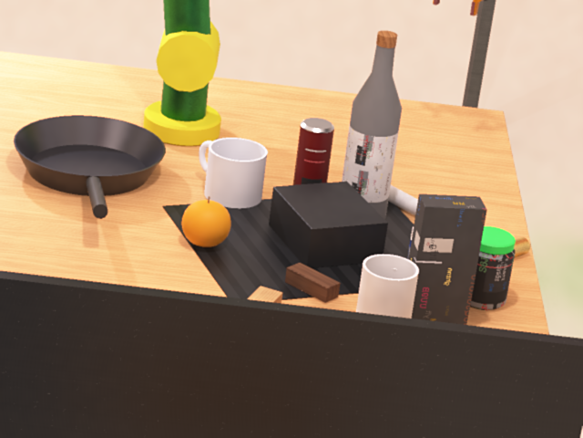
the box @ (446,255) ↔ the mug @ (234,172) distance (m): 0.4
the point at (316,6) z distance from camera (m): 6.1
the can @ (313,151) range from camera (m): 2.7
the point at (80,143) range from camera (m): 2.8
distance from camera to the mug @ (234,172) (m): 2.7
